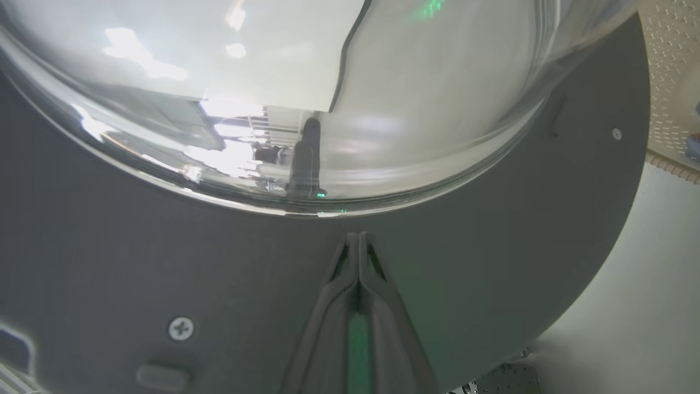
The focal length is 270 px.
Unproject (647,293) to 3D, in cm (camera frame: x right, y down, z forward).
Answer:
(38.4, 12.4, 33.3)

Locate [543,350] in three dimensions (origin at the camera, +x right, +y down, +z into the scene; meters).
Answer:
(0.346, 0.276, 0.476)

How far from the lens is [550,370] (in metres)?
0.449

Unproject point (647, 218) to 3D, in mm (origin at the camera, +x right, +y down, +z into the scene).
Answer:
(389, 28, 339)

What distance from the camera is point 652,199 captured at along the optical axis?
1.102 ft

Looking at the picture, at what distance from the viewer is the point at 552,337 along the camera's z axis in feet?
1.501

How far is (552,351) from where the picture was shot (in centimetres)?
45.1

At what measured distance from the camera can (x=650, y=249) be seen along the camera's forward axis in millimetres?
334

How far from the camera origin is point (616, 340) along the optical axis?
1.180ft

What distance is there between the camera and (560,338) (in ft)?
1.438

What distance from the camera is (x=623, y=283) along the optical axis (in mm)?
358

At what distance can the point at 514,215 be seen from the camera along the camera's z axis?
13.6 cm
